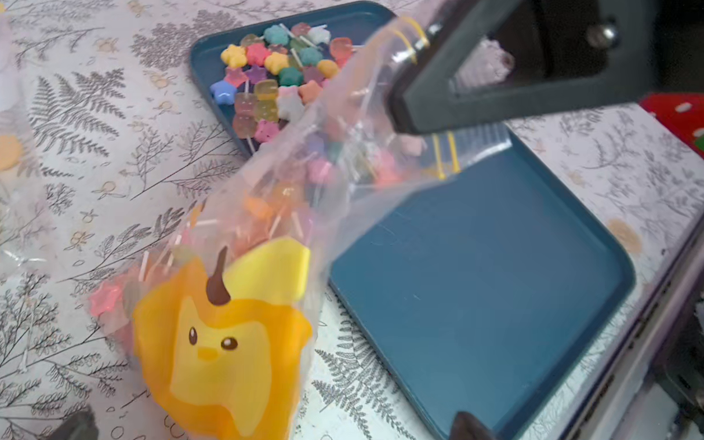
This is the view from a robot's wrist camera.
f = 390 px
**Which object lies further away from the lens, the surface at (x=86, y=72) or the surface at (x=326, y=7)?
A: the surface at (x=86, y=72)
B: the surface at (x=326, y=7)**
B

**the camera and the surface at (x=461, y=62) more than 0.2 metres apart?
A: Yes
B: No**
B

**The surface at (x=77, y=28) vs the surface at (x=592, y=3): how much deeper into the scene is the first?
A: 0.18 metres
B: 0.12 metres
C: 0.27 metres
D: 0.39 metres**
A

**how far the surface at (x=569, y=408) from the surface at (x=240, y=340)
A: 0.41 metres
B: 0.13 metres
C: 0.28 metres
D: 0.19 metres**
C

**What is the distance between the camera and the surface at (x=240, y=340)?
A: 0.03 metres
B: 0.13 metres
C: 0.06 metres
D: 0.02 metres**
B

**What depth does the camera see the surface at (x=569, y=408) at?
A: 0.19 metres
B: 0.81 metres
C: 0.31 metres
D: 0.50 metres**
C

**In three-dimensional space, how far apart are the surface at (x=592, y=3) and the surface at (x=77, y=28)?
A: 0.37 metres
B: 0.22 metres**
A

